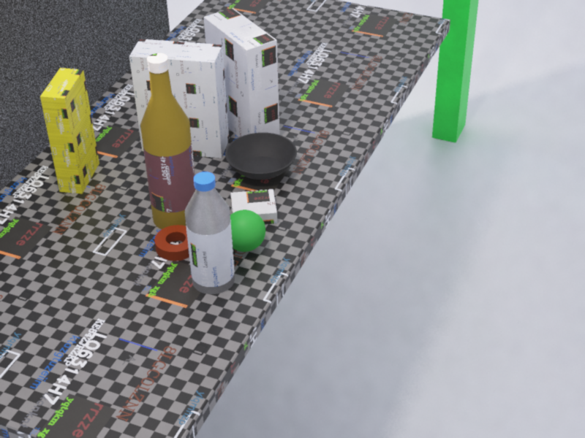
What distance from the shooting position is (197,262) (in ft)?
4.88

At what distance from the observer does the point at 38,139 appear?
2.11 meters

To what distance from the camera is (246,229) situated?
61.16 inches

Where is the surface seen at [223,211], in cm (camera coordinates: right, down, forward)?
(-9.9, -1.1, 144.6)

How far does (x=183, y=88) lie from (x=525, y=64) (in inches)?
76.18

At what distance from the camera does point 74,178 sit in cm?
170.5

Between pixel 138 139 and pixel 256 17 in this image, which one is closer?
pixel 138 139

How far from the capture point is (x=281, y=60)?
2.07 meters

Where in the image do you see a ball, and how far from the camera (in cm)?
(246,230), 155.3 cm

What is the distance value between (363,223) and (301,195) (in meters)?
1.03

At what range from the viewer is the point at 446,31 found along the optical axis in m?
2.19

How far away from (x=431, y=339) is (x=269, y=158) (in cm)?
80.1

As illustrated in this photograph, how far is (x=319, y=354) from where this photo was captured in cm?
234.9

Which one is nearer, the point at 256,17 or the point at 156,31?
the point at 256,17

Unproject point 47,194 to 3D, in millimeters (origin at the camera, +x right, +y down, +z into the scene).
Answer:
(-420, -42, 1725)

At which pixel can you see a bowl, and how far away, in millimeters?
[261,155], 1796 millimeters

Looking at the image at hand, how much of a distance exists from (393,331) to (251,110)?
0.84m

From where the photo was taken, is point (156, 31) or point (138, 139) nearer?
point (138, 139)

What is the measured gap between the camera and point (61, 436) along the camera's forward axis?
131.5cm
